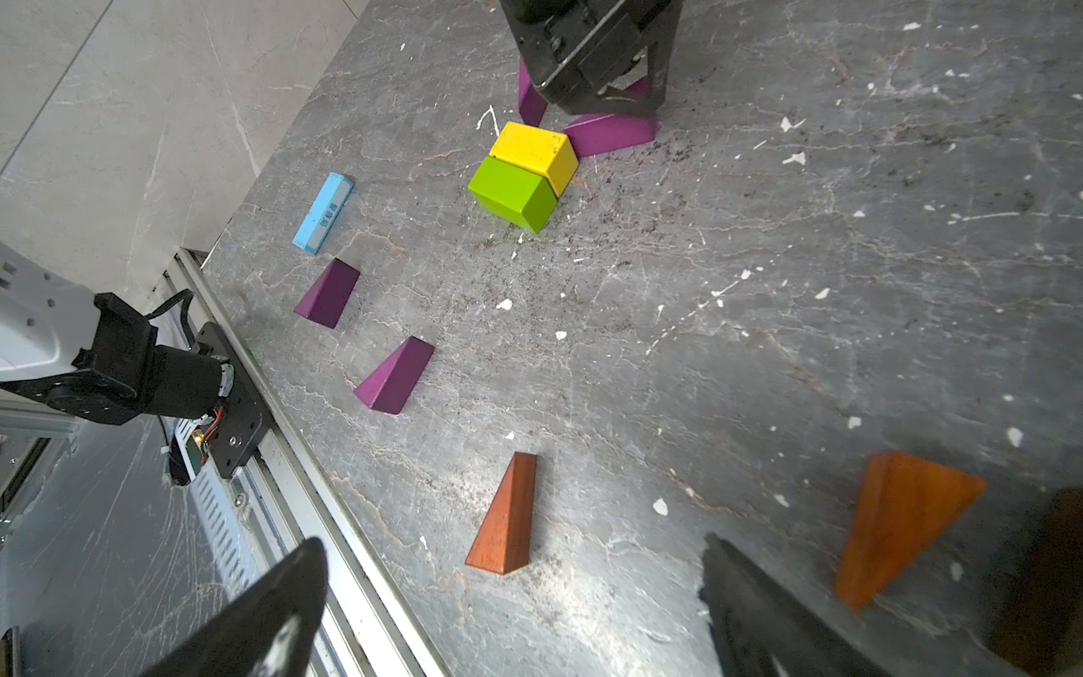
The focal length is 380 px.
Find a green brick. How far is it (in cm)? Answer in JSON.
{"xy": [513, 191], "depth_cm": 27.3}
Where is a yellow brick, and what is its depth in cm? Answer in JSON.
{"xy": [536, 149], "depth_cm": 27.4}
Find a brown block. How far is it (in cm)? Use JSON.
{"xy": [915, 495], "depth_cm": 14.0}
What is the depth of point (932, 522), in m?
0.14
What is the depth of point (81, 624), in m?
0.40
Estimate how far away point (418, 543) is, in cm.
25.9
